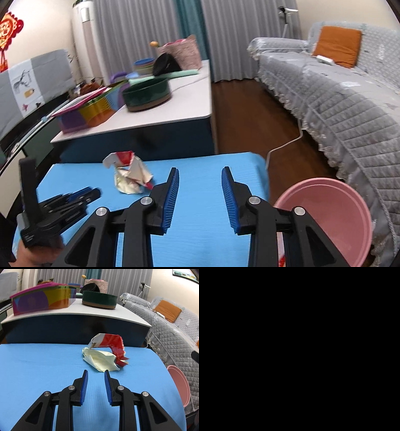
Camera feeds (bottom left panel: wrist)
Measured point to point, pixel (x=78, y=310) and the blue table near (x=36, y=371) are 199 mm apart.
The depth of pixel (x=134, y=285) exceeds that of pixel (x=39, y=291) by 1392 mm.
Pixel (x=119, y=317) lies at roughly 226 mm from the camera.
The estimated depth of the blue table near (x=36, y=371) from the camera is 152 mm.
